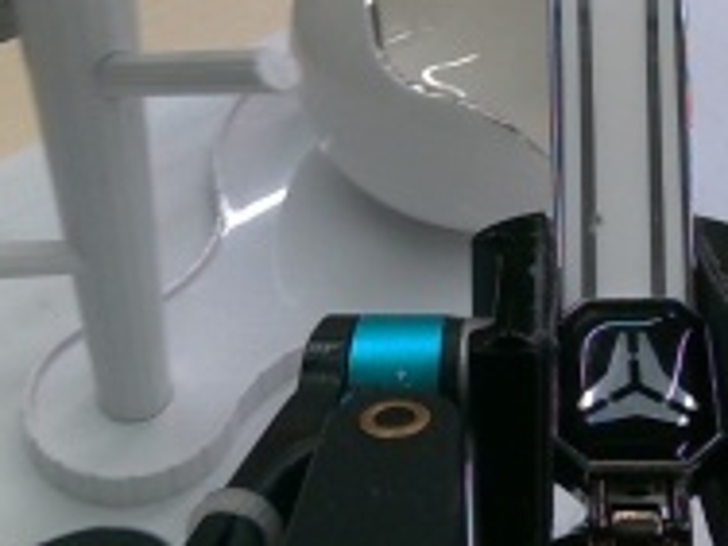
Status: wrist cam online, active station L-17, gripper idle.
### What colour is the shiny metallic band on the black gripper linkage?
The band is bright turquoise blue.

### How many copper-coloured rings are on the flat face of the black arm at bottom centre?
There is one copper-coloured ring.

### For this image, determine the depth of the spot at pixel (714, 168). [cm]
39.1 cm

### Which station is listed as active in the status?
Station L-17

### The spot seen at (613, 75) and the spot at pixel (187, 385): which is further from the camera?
the spot at pixel (187, 385)

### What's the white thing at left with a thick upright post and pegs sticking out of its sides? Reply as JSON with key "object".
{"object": "mug tree"}

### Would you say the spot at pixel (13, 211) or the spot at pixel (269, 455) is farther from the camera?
the spot at pixel (13, 211)

